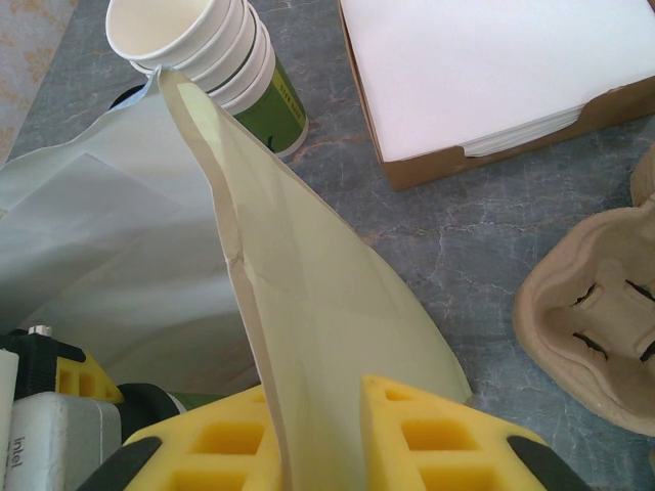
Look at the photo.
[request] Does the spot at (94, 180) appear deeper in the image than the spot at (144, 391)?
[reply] No.
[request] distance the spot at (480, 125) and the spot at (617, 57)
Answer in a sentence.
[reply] Going straight from the spot at (480, 125) to the spot at (617, 57) covers 9.6 centimetres.
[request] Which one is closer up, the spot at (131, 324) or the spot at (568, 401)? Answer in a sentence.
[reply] In the depth comparison of the spot at (131, 324) and the spot at (568, 401), the closer one is the spot at (131, 324).
